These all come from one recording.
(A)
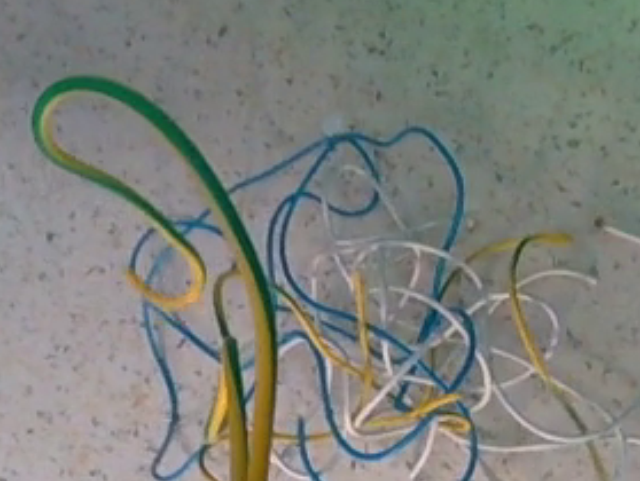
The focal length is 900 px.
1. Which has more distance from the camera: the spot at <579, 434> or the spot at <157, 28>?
the spot at <157, 28>
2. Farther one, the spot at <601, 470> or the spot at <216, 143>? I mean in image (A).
the spot at <216, 143>
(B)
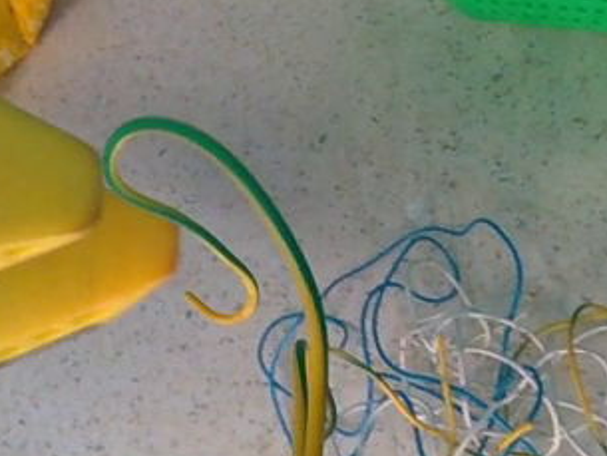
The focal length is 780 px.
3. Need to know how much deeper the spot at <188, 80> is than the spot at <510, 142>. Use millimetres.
98mm
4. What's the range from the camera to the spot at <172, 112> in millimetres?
426mm
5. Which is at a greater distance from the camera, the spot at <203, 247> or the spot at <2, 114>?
the spot at <203, 247>
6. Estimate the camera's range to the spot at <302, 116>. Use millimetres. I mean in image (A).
329mm
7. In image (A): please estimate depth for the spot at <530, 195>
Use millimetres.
299mm
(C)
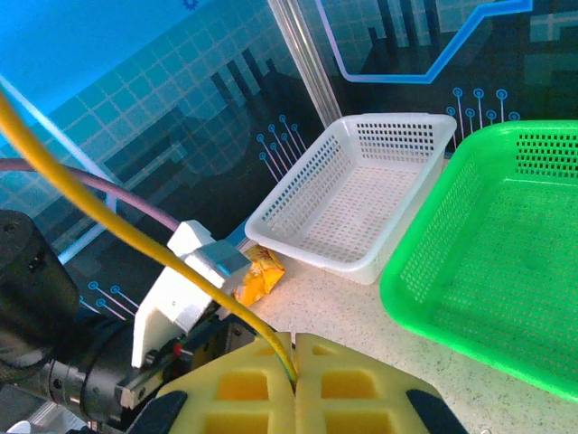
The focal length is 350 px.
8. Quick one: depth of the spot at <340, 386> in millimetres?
73mm
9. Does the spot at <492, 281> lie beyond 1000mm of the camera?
nope
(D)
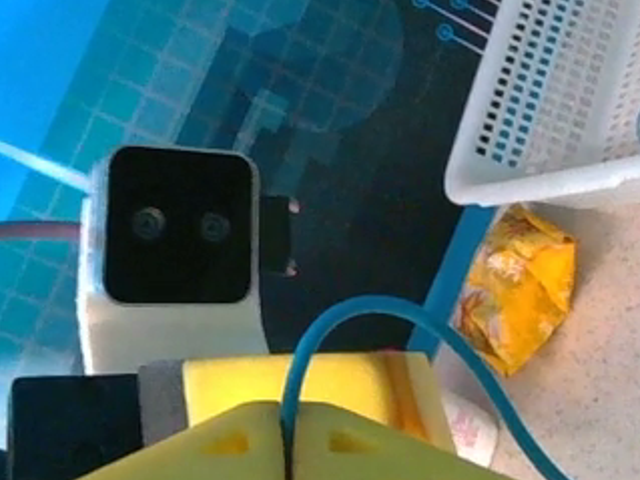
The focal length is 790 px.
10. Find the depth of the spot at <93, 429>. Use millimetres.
179mm
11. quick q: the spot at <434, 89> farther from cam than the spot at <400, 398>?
yep
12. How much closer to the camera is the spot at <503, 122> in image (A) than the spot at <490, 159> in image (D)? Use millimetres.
316mm
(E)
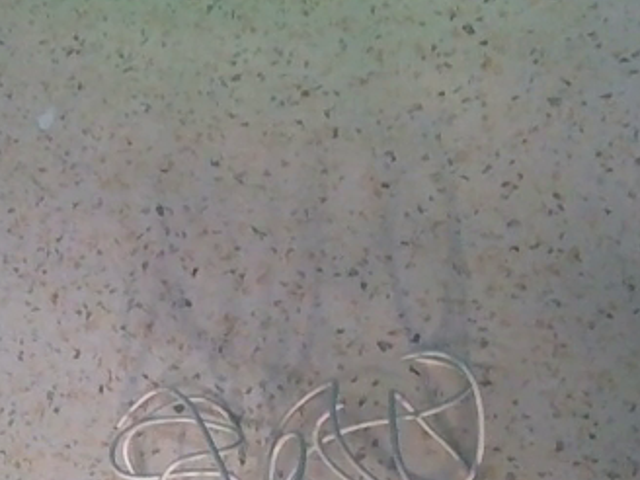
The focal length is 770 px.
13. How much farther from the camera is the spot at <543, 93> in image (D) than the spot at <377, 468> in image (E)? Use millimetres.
413mm
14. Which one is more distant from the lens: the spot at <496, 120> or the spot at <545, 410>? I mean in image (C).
the spot at <496, 120>
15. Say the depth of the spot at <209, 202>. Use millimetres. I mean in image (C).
783mm
